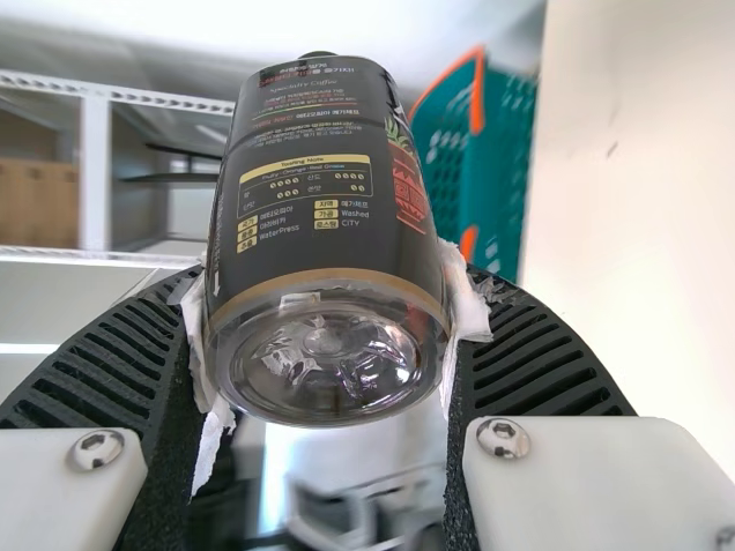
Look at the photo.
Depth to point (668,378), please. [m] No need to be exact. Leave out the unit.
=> 0.36
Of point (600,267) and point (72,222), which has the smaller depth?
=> point (600,267)
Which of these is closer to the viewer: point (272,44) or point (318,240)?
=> point (318,240)
